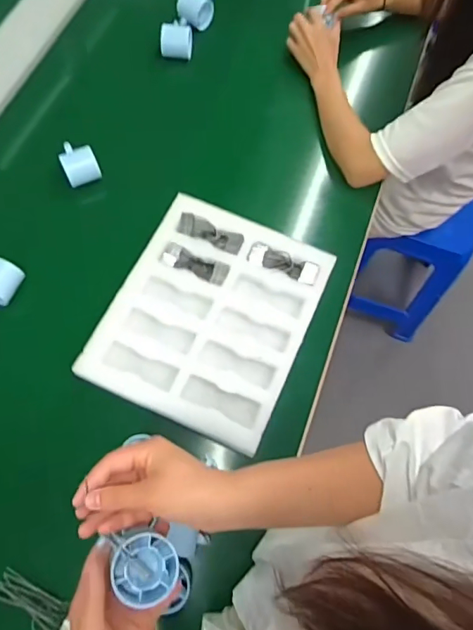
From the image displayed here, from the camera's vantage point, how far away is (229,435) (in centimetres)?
64.1

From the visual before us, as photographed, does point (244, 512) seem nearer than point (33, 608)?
Yes

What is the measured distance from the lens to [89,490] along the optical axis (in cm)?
37.2

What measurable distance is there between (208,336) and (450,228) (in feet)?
2.486

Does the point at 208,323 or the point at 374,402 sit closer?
the point at 208,323

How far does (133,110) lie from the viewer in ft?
3.112

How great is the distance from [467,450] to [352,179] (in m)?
0.612

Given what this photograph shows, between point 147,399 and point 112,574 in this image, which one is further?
point 147,399

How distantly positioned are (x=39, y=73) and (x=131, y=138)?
20.2cm

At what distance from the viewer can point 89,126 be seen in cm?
91.1

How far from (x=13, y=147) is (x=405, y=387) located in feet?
4.278

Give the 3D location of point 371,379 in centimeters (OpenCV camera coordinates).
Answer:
(46.5, 22.1, 163.0)

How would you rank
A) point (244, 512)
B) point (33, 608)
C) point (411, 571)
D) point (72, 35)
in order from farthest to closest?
1. point (72, 35)
2. point (33, 608)
3. point (244, 512)
4. point (411, 571)

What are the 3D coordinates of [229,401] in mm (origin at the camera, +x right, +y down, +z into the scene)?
(-10, 122, 668)

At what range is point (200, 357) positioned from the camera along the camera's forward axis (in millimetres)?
684

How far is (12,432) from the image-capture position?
100.0 cm

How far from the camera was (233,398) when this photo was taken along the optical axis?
672 millimetres

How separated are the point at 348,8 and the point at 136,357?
808 millimetres

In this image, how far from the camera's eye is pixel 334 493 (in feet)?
1.254

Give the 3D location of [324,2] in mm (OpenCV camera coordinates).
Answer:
(175, -618, 938)

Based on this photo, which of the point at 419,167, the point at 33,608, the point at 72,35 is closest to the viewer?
the point at 33,608

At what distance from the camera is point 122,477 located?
1.290 ft

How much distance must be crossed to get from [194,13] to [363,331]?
1.063 metres
